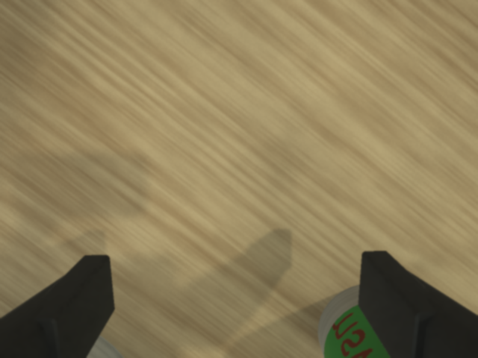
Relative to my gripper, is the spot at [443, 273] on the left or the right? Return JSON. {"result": "right"}
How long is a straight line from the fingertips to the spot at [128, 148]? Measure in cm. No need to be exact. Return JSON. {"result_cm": 8}
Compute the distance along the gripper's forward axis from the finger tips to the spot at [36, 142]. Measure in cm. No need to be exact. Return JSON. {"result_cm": 6}
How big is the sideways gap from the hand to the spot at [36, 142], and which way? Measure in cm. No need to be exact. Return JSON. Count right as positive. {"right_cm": -9}
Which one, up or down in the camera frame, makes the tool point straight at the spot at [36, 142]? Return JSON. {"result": "up"}
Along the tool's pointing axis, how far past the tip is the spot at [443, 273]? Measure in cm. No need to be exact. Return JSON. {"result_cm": 5}
